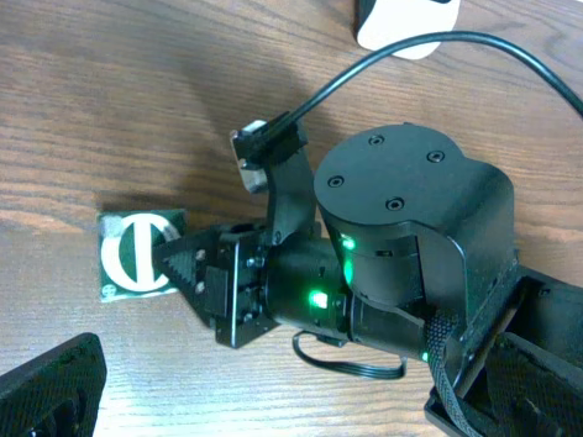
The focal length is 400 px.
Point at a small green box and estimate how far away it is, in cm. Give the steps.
Position in the image: (134, 231)
Endpoints: (141, 212), (143, 297)
Size in the image = √((143 − 141)² + (297 − 212)²) = 85 px
Real size ≈ 6.2 cm
Distance = focal length × real size ÷ size in the image = 400 × 6.2 ÷ 85 = 29.2 cm
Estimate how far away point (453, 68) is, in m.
0.459
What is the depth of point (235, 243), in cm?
21.4
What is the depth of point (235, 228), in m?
0.239
